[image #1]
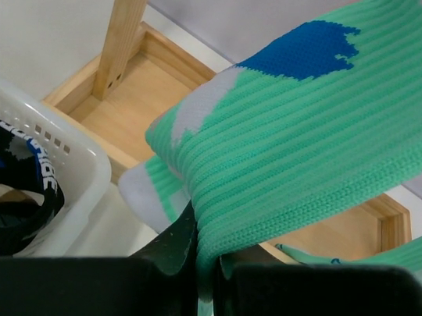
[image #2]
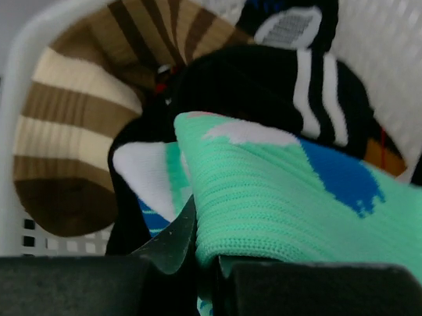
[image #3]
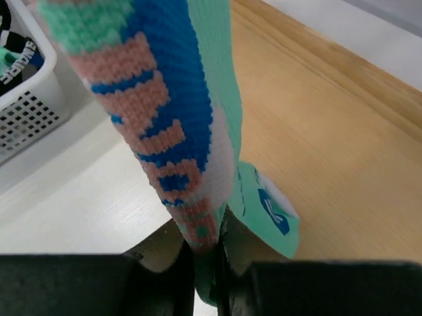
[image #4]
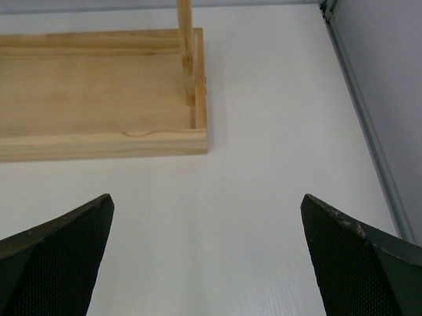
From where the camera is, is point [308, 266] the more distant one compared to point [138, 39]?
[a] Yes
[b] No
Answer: [b] No
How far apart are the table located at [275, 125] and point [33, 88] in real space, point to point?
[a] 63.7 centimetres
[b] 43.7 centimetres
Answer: [b] 43.7 centimetres
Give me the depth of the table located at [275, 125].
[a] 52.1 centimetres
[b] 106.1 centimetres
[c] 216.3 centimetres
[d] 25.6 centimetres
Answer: [a] 52.1 centimetres
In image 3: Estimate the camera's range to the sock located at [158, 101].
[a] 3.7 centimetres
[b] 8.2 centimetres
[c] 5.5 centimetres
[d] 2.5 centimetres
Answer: [c] 5.5 centimetres
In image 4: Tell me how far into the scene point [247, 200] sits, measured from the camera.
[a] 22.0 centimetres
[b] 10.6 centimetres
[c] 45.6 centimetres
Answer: [c] 45.6 centimetres
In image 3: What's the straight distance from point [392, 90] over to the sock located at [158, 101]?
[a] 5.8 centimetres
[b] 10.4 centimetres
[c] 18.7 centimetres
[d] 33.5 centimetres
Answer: [d] 33.5 centimetres
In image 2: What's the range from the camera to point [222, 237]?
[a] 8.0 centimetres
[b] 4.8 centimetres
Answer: [a] 8.0 centimetres
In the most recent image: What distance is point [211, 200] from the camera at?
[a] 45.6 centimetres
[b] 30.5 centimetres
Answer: [a] 45.6 centimetres
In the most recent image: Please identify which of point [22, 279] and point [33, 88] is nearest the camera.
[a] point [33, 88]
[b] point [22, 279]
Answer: [b] point [22, 279]
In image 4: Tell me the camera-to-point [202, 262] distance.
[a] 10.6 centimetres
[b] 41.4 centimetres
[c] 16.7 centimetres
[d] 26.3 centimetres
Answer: [b] 41.4 centimetres
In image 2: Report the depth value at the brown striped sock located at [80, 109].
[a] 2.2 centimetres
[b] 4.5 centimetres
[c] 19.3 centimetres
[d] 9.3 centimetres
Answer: [c] 19.3 centimetres
